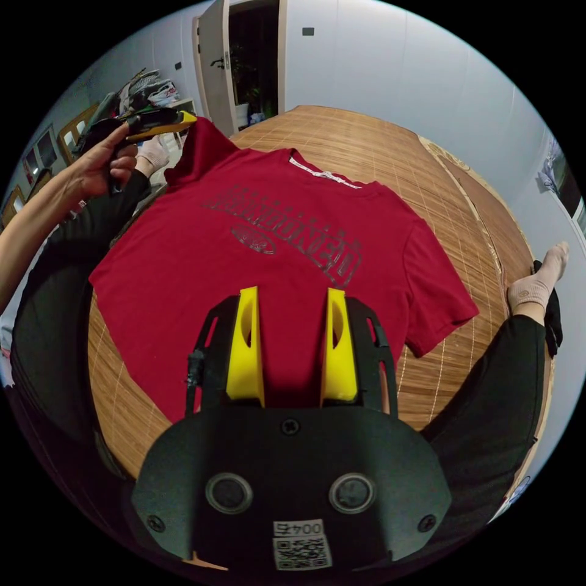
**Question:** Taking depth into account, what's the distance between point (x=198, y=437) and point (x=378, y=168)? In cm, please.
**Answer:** 45.6 cm.

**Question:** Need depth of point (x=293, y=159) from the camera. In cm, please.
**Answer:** 25.6 cm.

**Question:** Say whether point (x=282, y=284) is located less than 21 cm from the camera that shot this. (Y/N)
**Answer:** Y.

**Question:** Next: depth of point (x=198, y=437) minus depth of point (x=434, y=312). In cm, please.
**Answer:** -11.5 cm.

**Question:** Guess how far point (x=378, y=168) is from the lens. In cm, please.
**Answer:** 27.9 cm.

